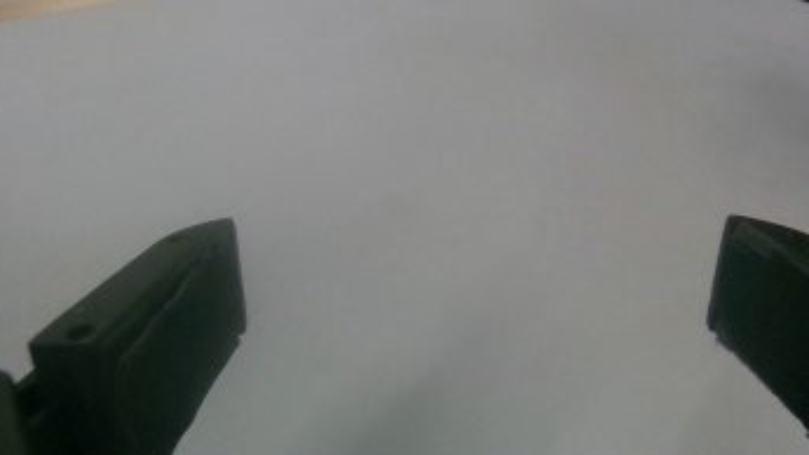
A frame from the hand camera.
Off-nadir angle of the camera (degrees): 43
